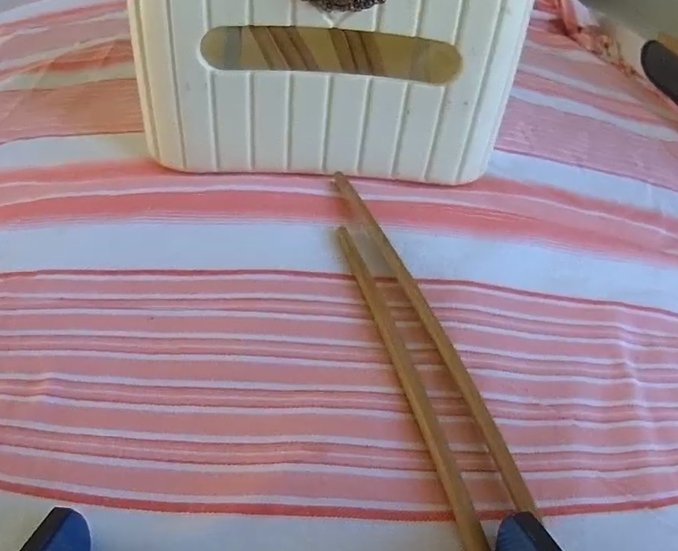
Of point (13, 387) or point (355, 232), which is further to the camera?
point (355, 232)

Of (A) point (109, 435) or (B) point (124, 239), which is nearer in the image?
(A) point (109, 435)

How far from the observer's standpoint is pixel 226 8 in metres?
0.155

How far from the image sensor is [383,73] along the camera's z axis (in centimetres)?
17.9

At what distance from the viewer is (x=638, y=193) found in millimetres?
247

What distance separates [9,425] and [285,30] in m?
0.162

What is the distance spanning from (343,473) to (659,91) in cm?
56.0

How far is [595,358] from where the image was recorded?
0.154 m

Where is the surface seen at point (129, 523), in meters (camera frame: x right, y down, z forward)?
(-0.050, 0.058, 0.097)

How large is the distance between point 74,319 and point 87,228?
0.157 ft

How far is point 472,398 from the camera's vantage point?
0.133 m

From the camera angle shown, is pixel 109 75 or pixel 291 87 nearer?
pixel 291 87

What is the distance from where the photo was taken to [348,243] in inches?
6.91

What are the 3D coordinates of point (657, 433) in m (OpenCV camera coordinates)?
(0.111, 0.047, 0.134)

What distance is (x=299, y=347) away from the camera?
0.142 metres

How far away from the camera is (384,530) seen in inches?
4.11

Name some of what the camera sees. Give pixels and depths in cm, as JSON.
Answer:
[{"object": "white holder", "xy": [335, 83], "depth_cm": 18.1}]

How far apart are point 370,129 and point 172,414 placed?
0.445 feet
